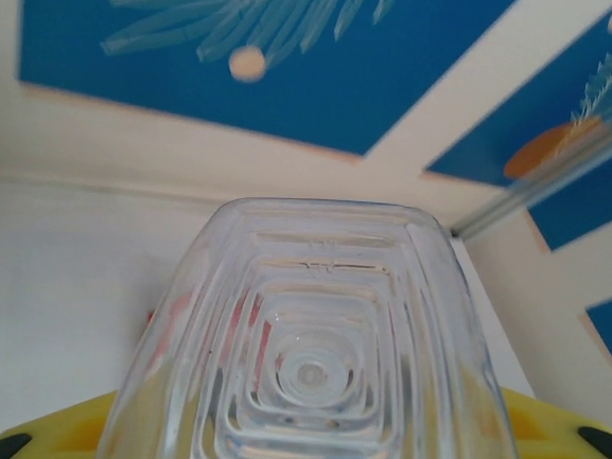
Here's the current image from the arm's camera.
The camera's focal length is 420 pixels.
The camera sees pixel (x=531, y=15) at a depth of 17.7 in.
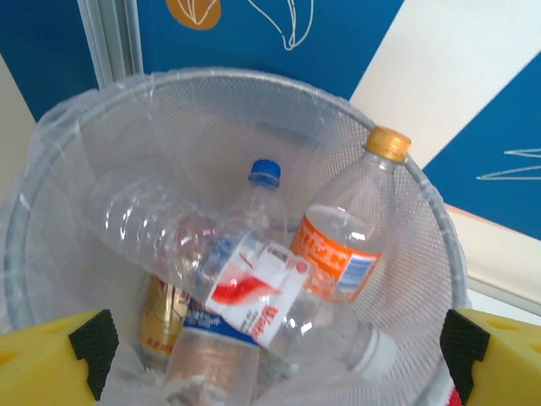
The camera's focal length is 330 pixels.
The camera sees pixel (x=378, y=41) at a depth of 12.2 in.
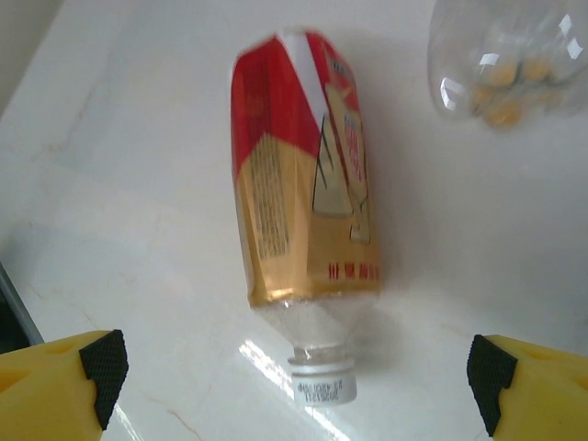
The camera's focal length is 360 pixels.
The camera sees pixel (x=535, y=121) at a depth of 7.1 in.
